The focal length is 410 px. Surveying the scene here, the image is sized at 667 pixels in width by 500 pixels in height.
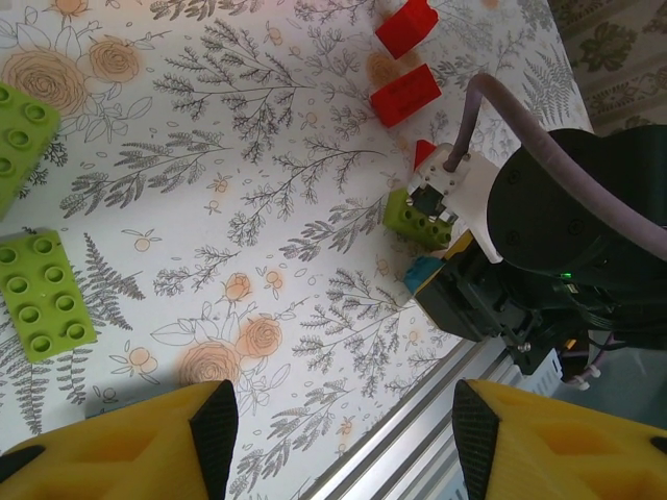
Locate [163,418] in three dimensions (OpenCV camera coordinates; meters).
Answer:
(-0.031, 0.030, 0.072)

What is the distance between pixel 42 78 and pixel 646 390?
76.0 centimetres

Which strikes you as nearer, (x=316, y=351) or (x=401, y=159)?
(x=316, y=351)

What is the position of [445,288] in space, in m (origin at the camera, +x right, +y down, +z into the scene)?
(0.073, 0.025, 0.273)

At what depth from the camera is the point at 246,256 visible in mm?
282

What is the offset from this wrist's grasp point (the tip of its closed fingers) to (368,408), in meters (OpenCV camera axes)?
(0.023, 0.092, 0.228)

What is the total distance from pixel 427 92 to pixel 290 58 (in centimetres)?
12.7

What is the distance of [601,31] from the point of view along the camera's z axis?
57.4 cm

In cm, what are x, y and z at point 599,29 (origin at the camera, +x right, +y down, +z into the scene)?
(37.6, -31.7, 57.5)

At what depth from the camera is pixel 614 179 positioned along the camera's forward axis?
0.136 metres

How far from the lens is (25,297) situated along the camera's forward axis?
0.676ft

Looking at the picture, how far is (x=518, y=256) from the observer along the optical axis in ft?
0.543

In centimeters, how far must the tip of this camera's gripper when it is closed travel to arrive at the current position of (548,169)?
10.3

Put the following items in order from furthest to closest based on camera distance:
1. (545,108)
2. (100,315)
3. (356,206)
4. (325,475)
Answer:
(545,108) → (356,206) → (325,475) → (100,315)

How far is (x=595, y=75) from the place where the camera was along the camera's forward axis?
604mm

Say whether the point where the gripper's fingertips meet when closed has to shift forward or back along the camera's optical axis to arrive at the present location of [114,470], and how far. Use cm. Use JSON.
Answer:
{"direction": "back", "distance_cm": 3.6}

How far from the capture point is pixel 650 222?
0.409 feet

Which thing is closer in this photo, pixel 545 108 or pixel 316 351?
pixel 316 351

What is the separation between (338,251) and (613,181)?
0.687ft

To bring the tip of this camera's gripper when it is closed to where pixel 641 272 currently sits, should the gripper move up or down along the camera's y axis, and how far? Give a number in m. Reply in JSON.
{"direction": "up", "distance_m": 0.025}

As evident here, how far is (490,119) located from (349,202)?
0.731ft

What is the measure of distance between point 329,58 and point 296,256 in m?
0.171

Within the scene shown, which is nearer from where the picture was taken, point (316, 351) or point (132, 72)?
point (132, 72)

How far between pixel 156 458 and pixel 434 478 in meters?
0.354

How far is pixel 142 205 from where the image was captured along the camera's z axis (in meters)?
0.249

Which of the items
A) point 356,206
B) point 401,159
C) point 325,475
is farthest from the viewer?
point 401,159

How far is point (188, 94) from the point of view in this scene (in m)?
0.272
